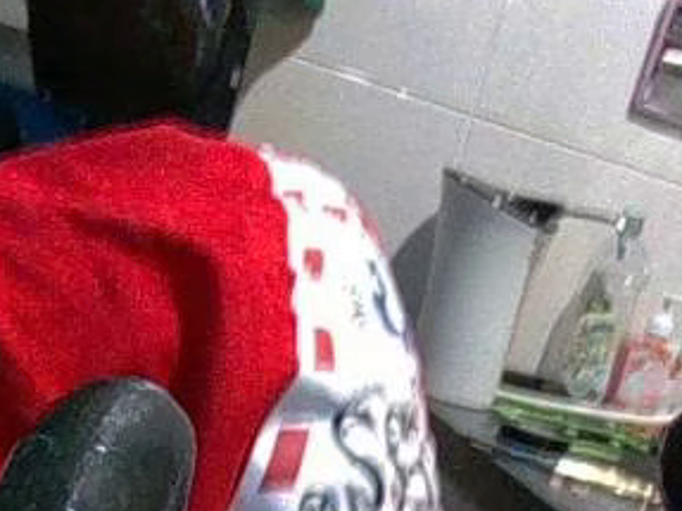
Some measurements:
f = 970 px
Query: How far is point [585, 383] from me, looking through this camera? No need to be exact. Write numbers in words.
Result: One hundred fifteen centimetres
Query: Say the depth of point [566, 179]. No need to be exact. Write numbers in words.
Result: One hundred nineteen centimetres
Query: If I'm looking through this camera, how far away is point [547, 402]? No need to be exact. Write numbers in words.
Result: One hundred twelve centimetres
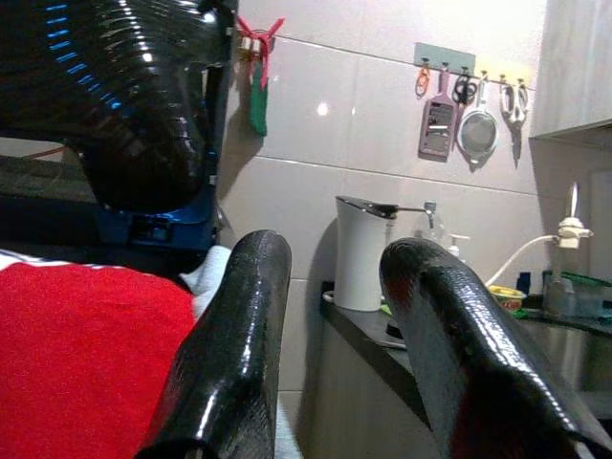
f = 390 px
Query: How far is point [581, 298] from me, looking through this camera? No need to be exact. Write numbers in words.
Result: One hundred centimetres
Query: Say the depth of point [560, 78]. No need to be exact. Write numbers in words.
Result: Ninety-nine centimetres
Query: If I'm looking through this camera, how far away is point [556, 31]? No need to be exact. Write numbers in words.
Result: One hundred two centimetres
